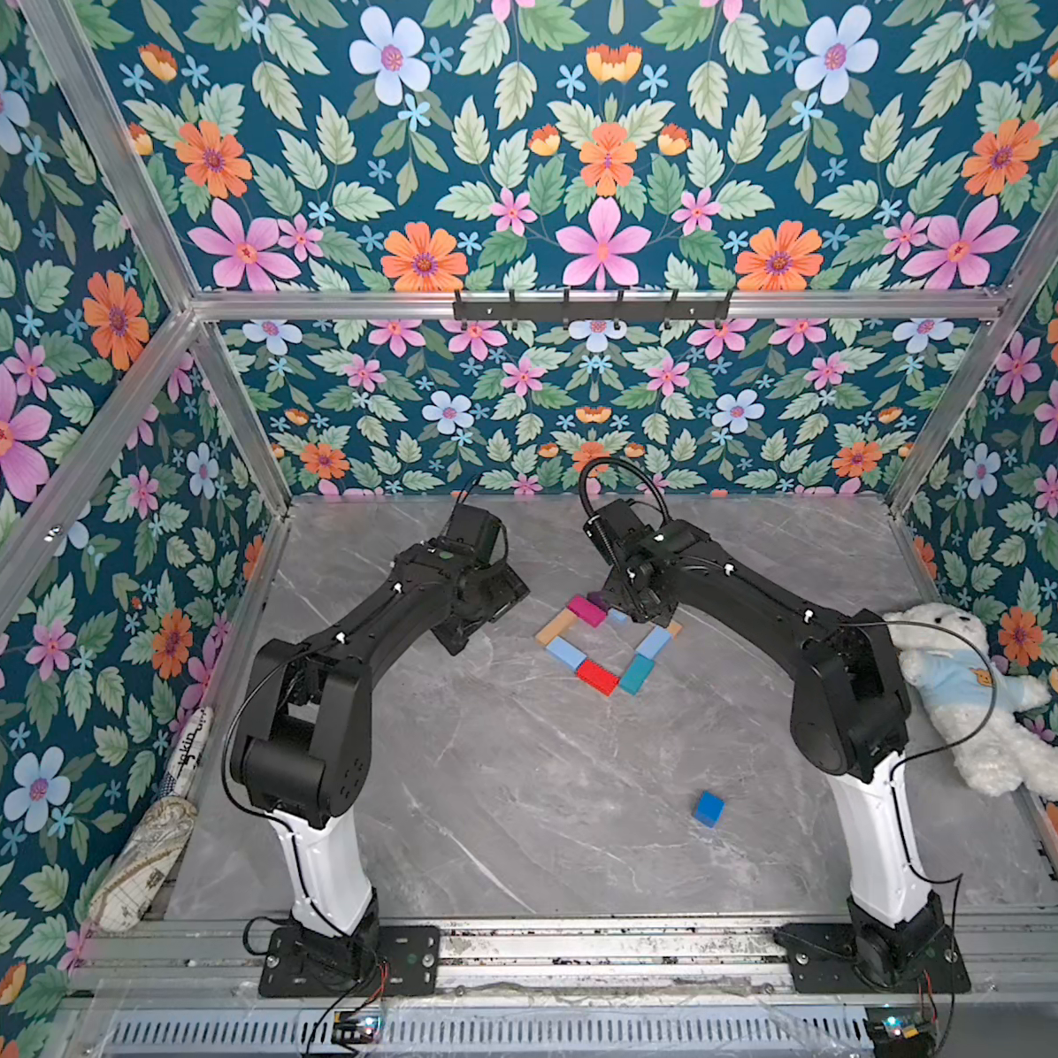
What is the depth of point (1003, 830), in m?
0.85
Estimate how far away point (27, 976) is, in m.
0.69
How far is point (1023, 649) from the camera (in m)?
0.95
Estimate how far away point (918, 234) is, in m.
0.88
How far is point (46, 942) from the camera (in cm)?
71.6
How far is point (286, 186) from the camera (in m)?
0.83
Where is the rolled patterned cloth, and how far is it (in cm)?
(134, 885), 77.9 cm
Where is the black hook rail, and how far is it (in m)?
(620, 309), 0.934 m
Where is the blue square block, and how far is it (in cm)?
(709, 810), 85.1 cm
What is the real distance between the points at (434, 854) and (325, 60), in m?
0.96
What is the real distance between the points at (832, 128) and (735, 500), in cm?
61.4
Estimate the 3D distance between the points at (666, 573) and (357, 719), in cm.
34.6
